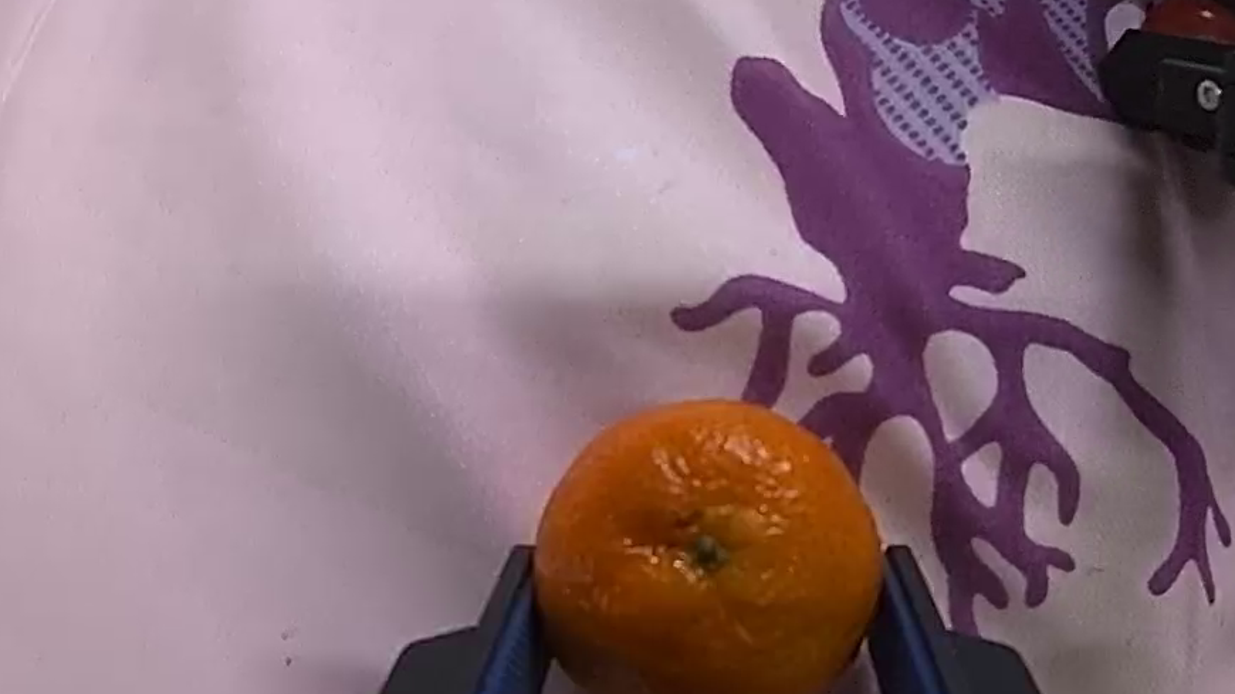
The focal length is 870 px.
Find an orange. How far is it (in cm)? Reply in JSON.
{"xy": [710, 547], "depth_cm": 9.8}
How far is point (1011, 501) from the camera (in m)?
0.141
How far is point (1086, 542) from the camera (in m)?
0.141
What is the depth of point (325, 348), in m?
0.135
